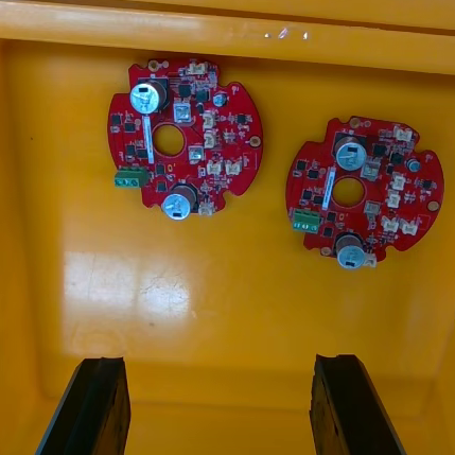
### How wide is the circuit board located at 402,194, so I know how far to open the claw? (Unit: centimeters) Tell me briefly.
About 9.0 centimeters.

